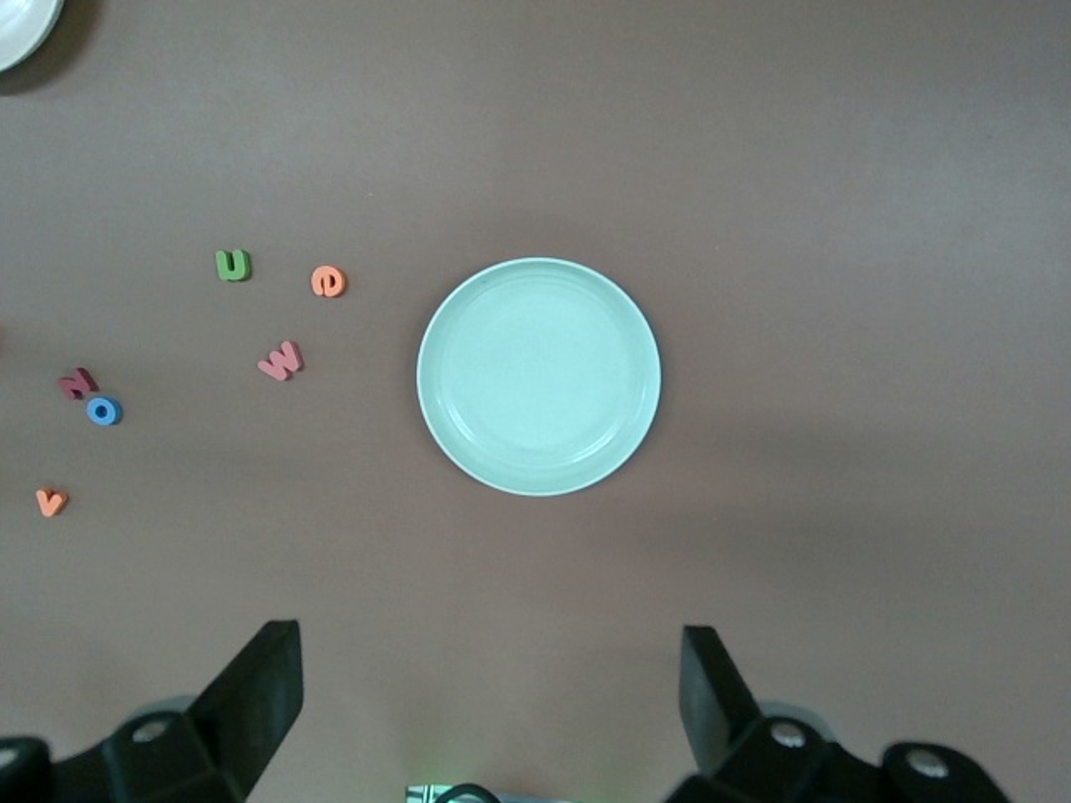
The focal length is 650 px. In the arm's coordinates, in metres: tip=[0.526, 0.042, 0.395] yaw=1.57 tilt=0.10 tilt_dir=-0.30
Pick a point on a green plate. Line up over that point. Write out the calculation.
Green plate: pixel (539, 377)
Where the gripper would land: (535, 376)
Offset right in the image ≈ 0.003 m
Offset up in the image ≈ -0.001 m
Image right, in the arm's axes = (cos(yaw), sin(yaw)) = (cos(1.57), sin(1.57)) = (0.001, 1.000)
Image up, in the arm's axes = (-sin(yaw), cos(yaw)) = (-1.000, 0.001)
Move = offset right × image right + offset up × image up = 0.003 × (0.001, 1.000) + (-0.001) × (-1.000, 0.001) = (0.001, 0.003) m
Target = tip + move = (0.526, 0.042) + (0.001, 0.003) = (0.527, 0.045) m
Distance to move = √(0.001² + 0.003²) = 0.003 m
Already lined up (within 0.02 m)? 0.003 < 0.02, so yes
